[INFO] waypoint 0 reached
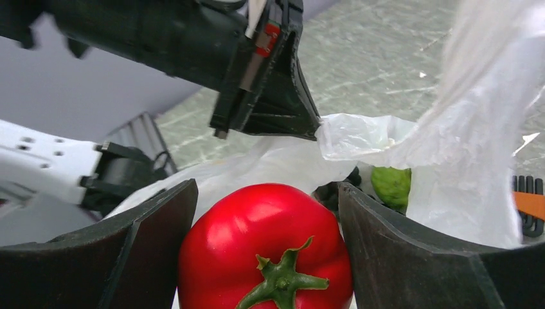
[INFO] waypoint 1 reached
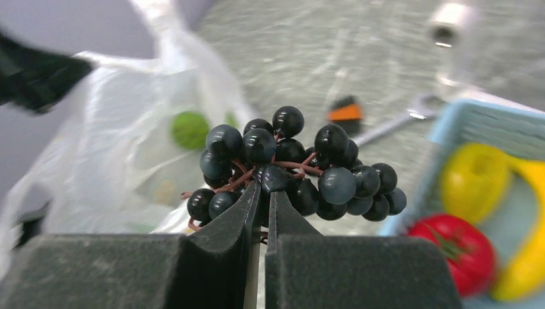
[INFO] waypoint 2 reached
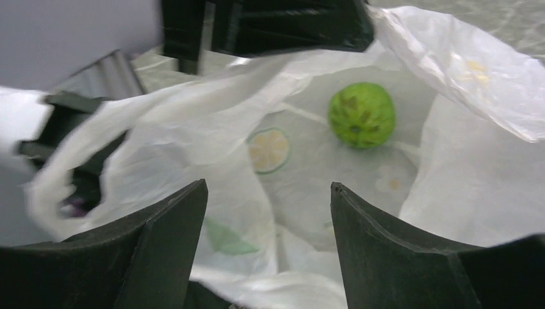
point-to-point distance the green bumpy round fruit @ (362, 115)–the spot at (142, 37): 448 mm
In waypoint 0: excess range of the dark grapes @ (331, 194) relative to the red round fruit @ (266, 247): 239 mm
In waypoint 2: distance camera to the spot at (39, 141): 226 mm
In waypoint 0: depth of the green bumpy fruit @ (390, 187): 318 mm
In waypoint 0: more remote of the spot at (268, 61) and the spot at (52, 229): the spot at (52, 229)
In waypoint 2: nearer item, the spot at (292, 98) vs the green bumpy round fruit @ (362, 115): the green bumpy round fruit @ (362, 115)
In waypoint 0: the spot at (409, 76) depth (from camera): 473 mm
